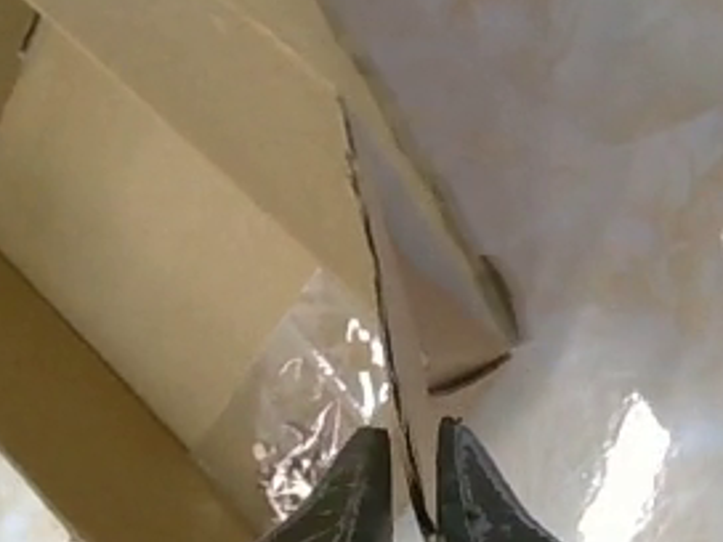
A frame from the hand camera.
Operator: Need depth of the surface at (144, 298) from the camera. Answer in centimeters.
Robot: Roughly 30.9 centimeters.
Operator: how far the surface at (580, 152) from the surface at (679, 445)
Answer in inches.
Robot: Roughly 2.9 inches in a straight line.
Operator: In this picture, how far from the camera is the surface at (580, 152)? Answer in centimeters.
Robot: The depth is 24.9 centimeters.
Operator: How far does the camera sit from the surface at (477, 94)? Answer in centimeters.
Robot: It's roughly 26.2 centimeters from the lens.
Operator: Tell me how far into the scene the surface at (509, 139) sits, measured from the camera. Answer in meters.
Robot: Around 0.258 meters.
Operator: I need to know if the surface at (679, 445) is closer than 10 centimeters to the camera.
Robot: No
